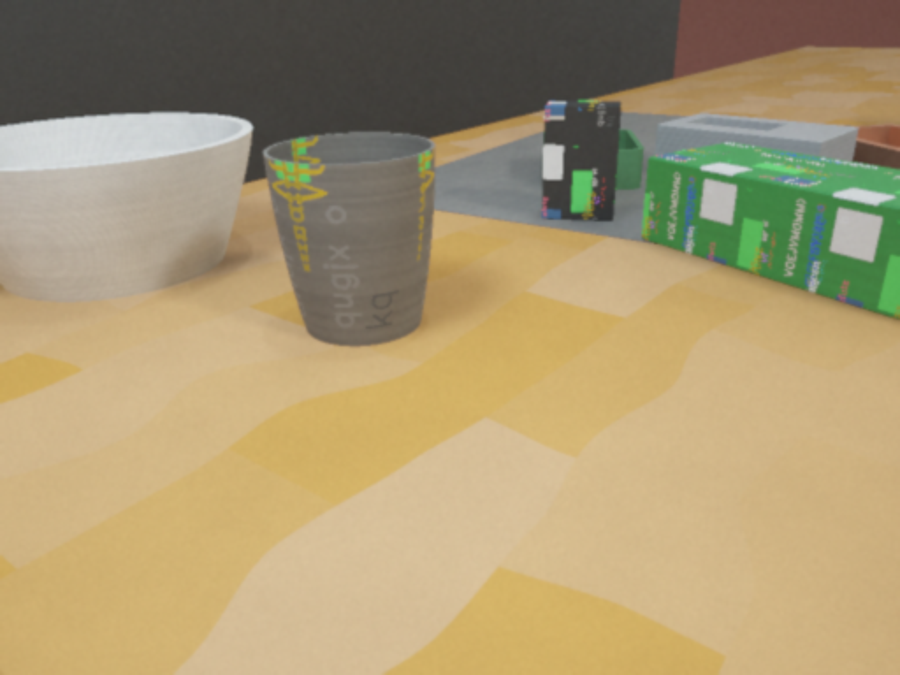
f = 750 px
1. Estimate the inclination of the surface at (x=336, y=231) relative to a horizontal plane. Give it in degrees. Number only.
85
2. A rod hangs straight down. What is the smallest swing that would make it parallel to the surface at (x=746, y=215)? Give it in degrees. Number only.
0
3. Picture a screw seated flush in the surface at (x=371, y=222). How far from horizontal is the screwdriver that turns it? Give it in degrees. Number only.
4
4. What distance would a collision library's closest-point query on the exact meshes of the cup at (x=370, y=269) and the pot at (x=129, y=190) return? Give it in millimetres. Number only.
45
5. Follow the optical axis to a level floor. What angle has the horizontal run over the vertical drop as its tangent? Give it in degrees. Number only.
65
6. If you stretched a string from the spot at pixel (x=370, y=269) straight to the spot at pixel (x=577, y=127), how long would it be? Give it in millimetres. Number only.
170
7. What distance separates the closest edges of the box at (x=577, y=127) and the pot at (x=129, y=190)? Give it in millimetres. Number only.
136
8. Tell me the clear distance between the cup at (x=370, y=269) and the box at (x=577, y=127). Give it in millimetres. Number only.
119
